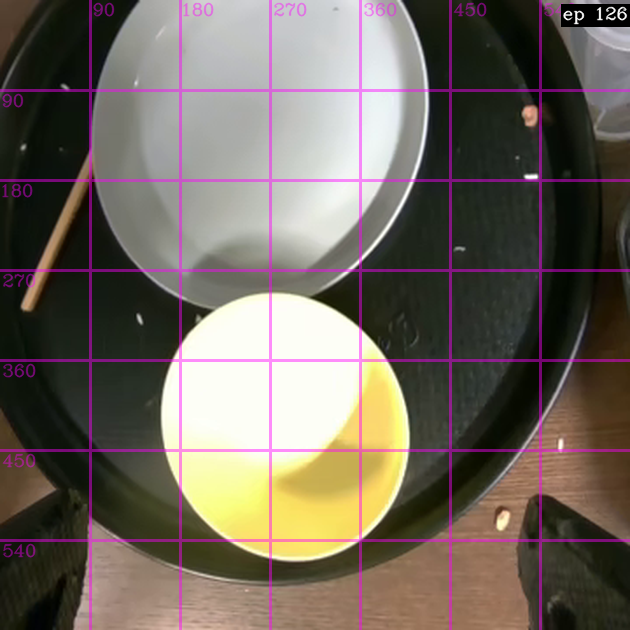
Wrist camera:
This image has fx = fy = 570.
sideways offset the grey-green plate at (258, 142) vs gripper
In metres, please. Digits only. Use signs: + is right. -0.024
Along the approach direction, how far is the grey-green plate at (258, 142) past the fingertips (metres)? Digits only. 0.240
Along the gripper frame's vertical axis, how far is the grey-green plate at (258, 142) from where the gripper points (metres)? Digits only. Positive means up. 0.028
